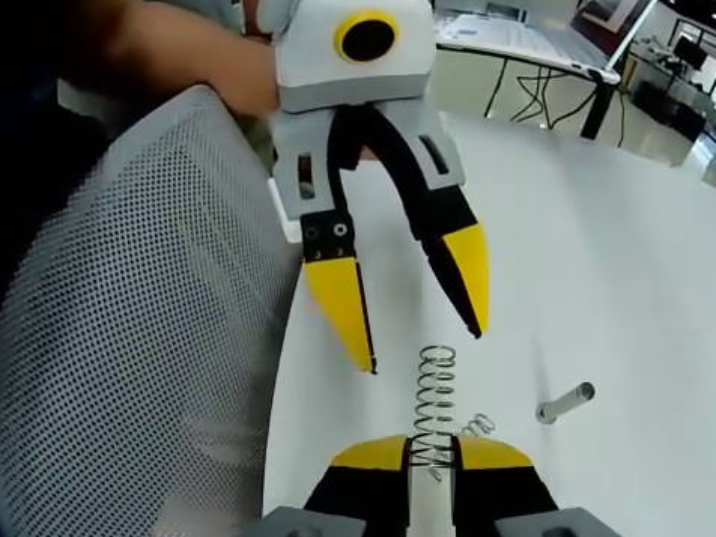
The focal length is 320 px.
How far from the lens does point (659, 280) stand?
240 millimetres

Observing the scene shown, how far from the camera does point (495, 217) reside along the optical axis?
30.6 centimetres

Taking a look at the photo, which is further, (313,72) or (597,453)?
(597,453)

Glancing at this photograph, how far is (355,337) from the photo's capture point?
122 millimetres

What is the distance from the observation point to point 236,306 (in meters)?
0.256

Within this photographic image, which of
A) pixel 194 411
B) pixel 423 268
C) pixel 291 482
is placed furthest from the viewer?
pixel 423 268

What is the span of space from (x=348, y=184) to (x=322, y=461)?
0.915 feet

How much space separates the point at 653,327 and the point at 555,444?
0.173 meters

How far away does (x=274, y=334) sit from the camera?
277mm

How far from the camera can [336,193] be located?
13.6 cm

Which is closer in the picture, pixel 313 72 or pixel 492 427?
pixel 313 72

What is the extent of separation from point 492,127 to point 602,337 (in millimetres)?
368

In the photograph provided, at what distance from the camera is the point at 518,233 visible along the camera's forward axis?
29.0 centimetres

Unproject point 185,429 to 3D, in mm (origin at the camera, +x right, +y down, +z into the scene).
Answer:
(-134, 112, 189)

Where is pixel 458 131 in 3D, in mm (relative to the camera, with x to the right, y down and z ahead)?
(139, -207, 425)

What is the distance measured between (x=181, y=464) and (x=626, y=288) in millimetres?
428

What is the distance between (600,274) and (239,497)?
0.397 metres

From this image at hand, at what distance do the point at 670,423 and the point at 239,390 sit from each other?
38.0 cm

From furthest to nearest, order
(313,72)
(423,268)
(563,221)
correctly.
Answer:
(563,221) > (423,268) > (313,72)

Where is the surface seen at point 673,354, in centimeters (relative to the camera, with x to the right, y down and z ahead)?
(30.0, 7.8, 18.5)

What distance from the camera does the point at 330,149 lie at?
0.140 metres

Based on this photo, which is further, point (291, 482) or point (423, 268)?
point (423, 268)

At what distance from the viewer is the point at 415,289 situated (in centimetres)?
25.7
